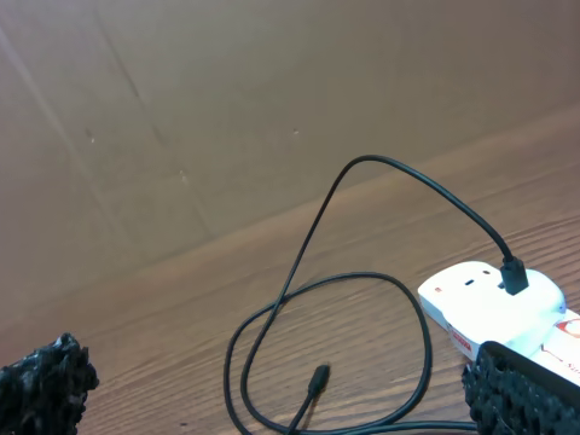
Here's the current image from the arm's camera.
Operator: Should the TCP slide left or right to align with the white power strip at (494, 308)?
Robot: The answer is right.
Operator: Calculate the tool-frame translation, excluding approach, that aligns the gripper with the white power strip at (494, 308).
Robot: Move the gripper 13.1 centimeters to the right and 8.3 centimeters down.
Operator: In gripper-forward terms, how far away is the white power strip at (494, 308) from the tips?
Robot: I'd say 12.7 centimeters.
